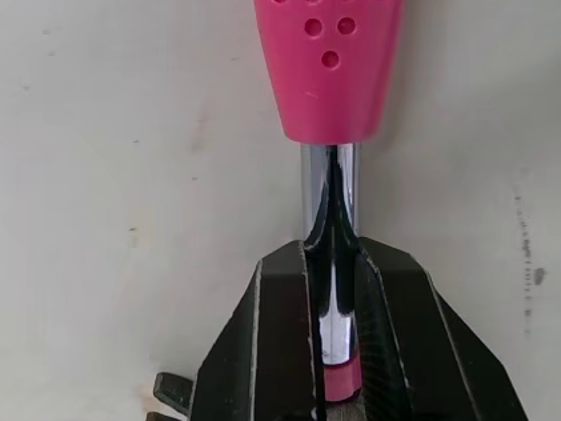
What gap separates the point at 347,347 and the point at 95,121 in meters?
0.06

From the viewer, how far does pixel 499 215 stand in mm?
100

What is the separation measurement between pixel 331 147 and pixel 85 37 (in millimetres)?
43

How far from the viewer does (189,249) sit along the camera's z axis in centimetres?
9.9

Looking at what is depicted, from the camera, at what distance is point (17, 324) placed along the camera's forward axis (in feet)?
0.34

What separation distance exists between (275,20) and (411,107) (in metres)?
0.03

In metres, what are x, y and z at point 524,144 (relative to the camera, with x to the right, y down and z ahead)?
(0.044, -0.012, 0.094)

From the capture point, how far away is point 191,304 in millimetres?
104

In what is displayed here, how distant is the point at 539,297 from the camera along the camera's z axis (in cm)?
11.0

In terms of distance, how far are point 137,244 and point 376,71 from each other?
5.3 cm

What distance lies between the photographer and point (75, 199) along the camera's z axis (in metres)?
0.09

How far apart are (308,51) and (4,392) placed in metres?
0.10

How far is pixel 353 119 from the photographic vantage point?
84mm

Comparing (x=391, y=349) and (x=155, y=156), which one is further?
(x=155, y=156)

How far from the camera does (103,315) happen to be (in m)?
0.10

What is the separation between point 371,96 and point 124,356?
73 millimetres

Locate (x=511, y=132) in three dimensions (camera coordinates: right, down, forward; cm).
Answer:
(4.1, -1.4, 9.3)

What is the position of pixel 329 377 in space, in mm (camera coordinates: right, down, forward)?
(9, 32, 99)

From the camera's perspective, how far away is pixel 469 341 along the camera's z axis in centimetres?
6.9

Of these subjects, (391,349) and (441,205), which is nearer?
(391,349)
